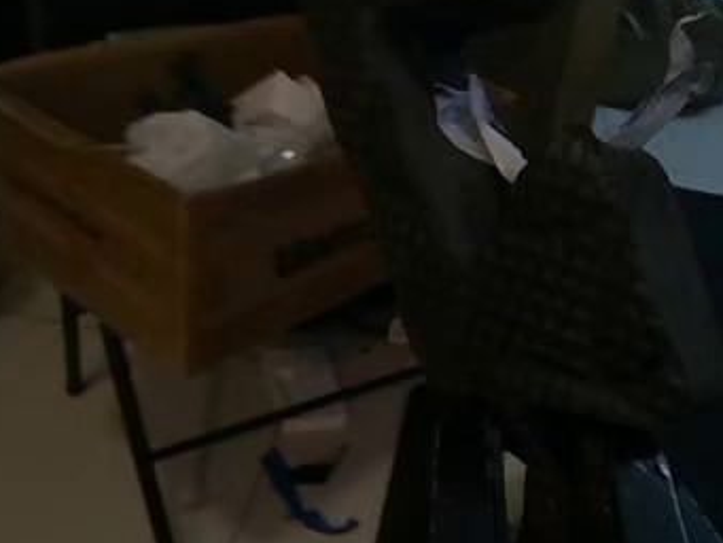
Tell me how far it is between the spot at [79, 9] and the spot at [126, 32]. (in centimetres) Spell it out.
Five centimetres.
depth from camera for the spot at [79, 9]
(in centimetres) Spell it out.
Ninety-three centimetres.
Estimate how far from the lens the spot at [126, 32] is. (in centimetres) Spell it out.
Ninety-five centimetres.
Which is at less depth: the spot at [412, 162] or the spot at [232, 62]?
The spot at [412, 162].
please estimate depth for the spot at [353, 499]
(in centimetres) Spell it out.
One hundred eight centimetres.
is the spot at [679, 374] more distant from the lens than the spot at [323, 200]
No.
